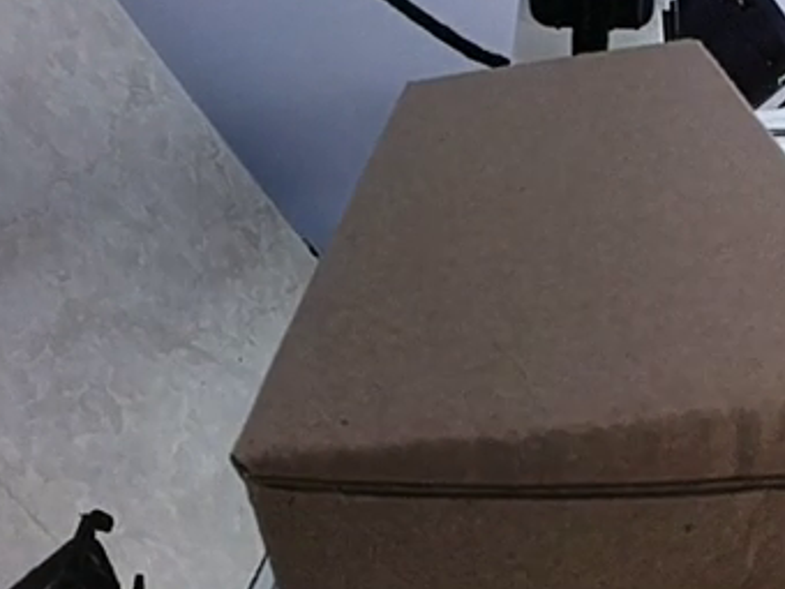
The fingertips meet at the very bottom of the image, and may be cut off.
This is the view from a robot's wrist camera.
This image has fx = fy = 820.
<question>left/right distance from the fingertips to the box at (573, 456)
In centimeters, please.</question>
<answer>right: 0.8</answer>
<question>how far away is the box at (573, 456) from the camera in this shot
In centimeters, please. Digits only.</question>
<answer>5.9</answer>
